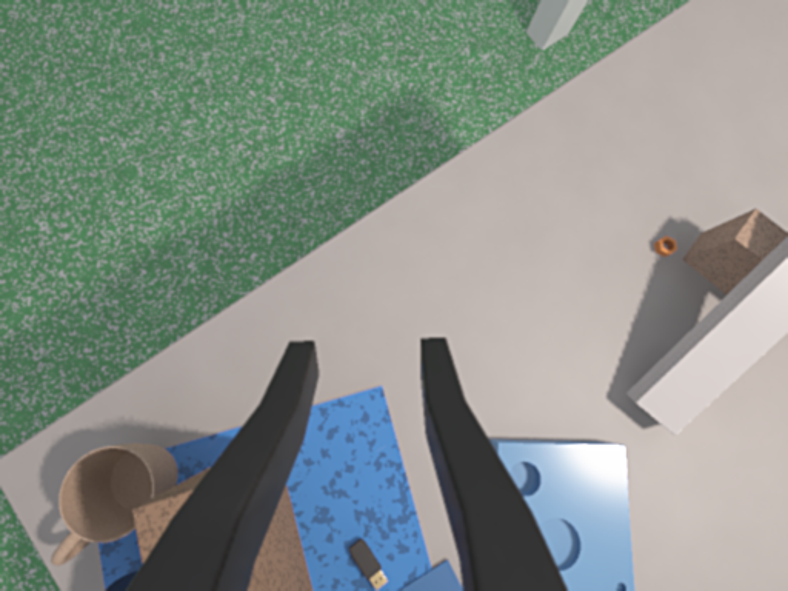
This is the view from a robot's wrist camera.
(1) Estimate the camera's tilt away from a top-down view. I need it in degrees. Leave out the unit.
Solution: 13
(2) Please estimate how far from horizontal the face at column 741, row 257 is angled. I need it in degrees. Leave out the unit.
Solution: 90
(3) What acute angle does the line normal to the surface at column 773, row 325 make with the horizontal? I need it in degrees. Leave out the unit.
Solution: 67
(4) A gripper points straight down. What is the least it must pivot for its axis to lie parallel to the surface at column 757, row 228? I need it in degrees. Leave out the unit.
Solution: 90
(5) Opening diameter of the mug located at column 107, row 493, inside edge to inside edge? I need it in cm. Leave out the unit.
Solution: 6.8
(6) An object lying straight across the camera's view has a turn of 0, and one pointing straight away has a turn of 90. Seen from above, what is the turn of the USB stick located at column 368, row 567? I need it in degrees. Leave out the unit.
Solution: 55
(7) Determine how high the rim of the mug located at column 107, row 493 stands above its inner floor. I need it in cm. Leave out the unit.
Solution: 6.0
